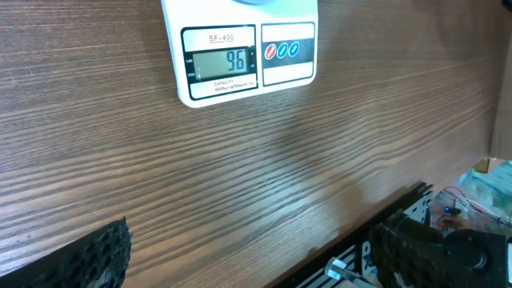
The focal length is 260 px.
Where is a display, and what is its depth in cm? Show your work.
Position in the image: (219, 63)
Endpoints: (219, 51), (222, 75)
Size in the image = sqrt((222 - 219)^2 + (75 - 51)^2) = 24 px
Real size ≈ 1.9 cm
Distance from the camera = focal length * real size / size in the image = 260 * 1.9 / 24 = 20.6 cm
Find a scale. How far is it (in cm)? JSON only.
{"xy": [244, 42], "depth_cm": 22.0}
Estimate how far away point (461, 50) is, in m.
0.505
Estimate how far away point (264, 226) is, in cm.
30.1
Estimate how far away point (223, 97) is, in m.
0.224
